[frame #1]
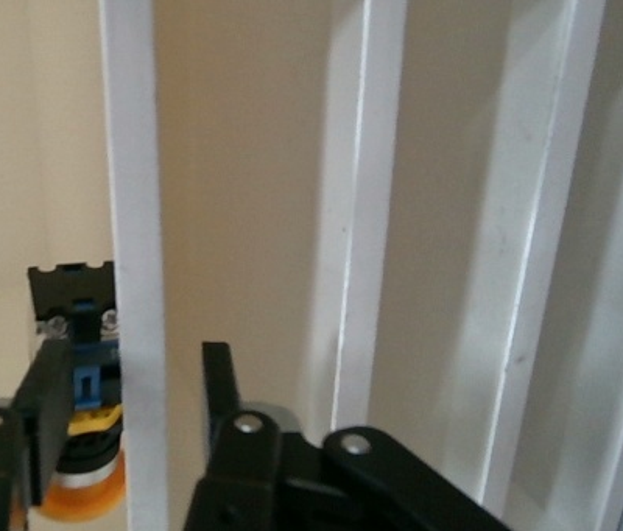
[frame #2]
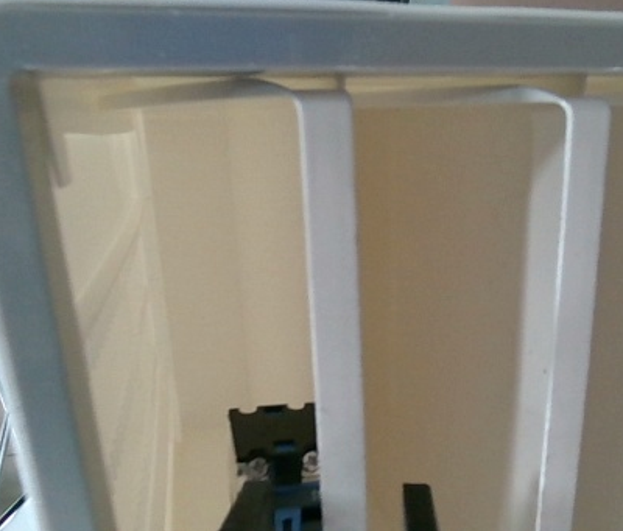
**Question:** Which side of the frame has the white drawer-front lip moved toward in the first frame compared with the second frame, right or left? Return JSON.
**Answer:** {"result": "left"}

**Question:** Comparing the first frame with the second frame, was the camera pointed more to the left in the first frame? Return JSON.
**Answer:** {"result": "no"}

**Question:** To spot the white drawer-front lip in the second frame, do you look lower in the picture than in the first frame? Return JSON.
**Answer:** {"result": "yes"}

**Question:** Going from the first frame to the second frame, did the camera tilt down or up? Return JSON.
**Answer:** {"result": "up"}

